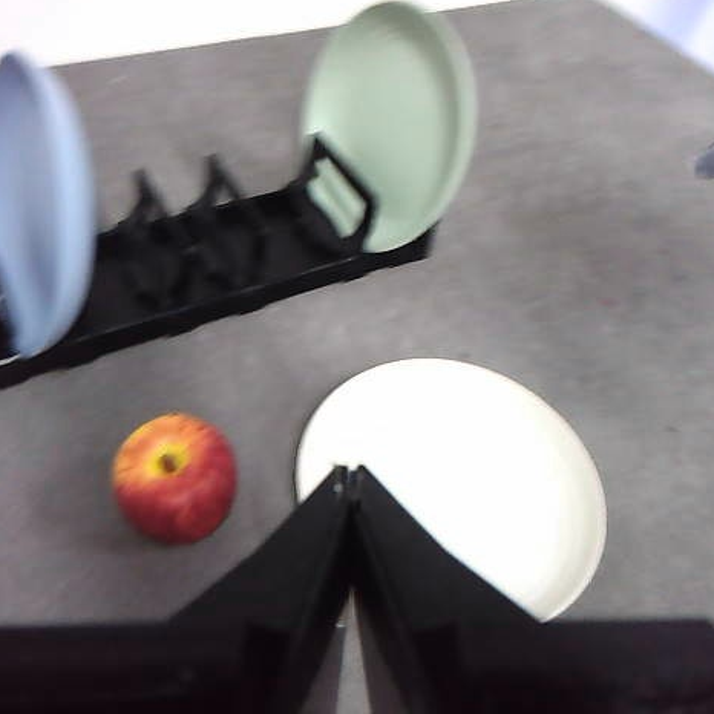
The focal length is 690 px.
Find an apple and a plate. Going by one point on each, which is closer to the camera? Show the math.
Apple: pixel (173, 465), depth ≈ 40.0 cm
Plate: pixel (483, 461), depth ≈ 49.4 cm
Depths: 40.0 < 49.4
Closer to the camera: apple
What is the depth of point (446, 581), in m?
0.087
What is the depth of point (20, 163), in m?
0.498
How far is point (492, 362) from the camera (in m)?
0.564
